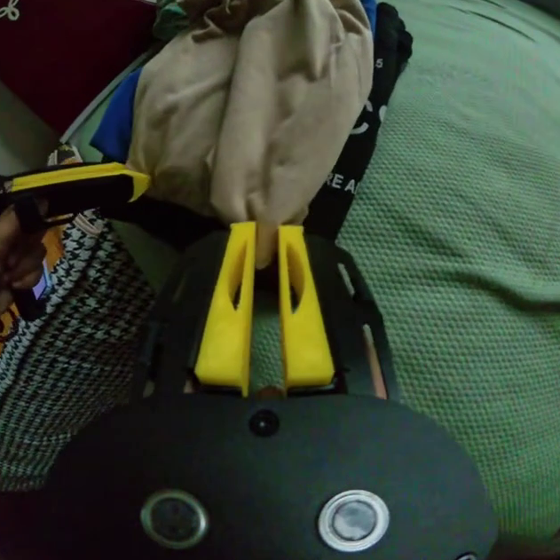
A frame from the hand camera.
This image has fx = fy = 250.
In the depth comparison of the spot at pixel (x=338, y=201) and the spot at pixel (x=87, y=114), the closer one is the spot at pixel (x=338, y=201).
The distance from the spot at pixel (x=76, y=268) to the spot at pixel (x=338, y=201) is 51.7 centimeters.
The spot at pixel (x=76, y=268) is at a depth of 41.2 centimeters.
The distance between the lens and the spot at pixel (x=432, y=369) is 21.2 centimeters.
The spot at pixel (x=451, y=240) is at a depth of 22.5 centimeters.
The estimated depth of the spot at pixel (x=464, y=161) from the camera is 22.7 centimeters.
